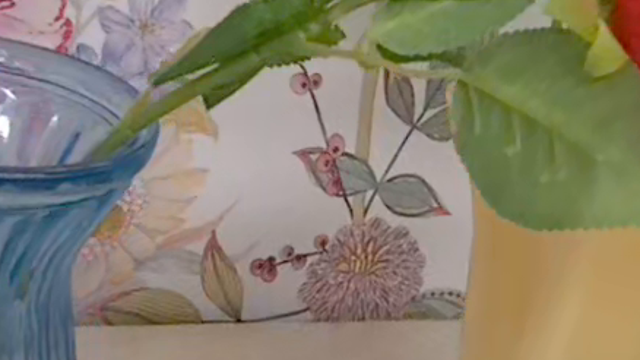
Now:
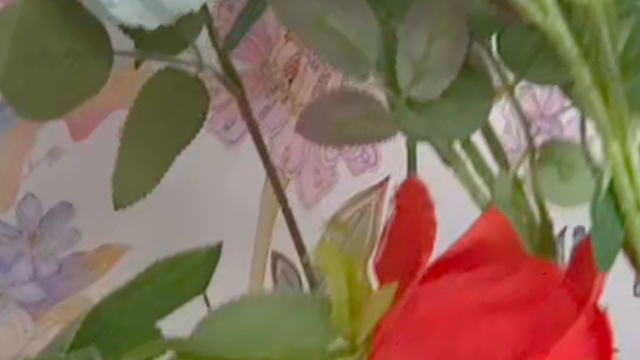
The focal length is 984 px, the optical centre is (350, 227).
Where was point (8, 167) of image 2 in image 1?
out of view
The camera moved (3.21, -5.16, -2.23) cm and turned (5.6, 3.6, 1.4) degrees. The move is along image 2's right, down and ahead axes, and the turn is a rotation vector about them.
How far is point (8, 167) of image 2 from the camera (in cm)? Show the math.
In image 1: out of view, so can't triangulate
Depth: about 53.2 cm
